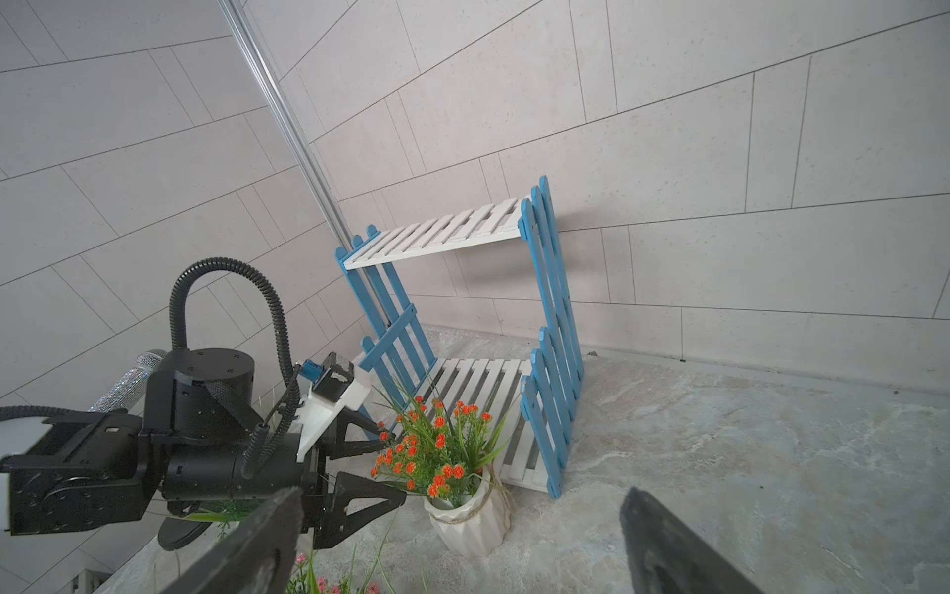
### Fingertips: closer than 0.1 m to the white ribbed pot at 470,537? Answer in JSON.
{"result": false}

